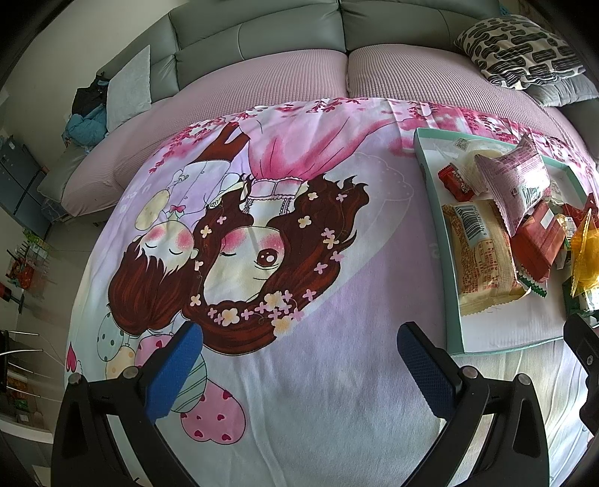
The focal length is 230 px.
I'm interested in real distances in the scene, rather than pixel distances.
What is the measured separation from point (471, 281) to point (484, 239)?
30 mm

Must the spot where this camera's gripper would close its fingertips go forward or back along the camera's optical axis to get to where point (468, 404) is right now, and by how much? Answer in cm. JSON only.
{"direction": "back", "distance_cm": 8.7}

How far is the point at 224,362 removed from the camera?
0.17 m

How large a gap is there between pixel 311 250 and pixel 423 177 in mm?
138

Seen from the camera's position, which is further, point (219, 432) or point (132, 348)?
point (132, 348)

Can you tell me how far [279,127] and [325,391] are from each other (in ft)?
1.03

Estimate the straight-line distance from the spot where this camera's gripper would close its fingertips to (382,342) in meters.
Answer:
0.07

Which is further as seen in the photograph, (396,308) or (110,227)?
(110,227)

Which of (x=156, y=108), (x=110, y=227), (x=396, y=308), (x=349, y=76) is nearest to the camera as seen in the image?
(x=396, y=308)

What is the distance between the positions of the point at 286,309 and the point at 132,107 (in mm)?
1243

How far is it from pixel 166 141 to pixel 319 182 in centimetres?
38.2

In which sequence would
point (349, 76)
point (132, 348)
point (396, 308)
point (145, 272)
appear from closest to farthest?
1. point (396, 308)
2. point (132, 348)
3. point (145, 272)
4. point (349, 76)

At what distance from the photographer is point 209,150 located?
29.6 cm

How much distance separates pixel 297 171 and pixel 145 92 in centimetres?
112.7

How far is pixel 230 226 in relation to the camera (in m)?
0.23

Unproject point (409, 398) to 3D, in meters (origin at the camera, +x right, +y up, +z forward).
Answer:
(0.076, -0.097, 0.124)

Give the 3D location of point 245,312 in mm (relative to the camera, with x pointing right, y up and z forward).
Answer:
(-44, -45, 182)

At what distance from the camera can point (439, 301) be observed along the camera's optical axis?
0.15m

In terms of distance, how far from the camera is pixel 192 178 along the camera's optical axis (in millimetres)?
270

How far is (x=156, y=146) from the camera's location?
476mm

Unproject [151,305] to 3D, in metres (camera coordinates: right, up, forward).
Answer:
(-0.154, -0.050, 0.202)

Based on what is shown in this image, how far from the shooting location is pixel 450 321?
12.9 cm

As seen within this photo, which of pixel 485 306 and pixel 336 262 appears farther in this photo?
pixel 336 262

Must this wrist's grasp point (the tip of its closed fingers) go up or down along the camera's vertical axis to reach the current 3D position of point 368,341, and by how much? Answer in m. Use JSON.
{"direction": "down", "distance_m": 0.025}

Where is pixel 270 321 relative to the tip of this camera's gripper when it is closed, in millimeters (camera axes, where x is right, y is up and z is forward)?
(-22, -15, 44)

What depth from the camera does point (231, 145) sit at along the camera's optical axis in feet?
0.94

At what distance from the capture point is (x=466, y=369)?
61 mm
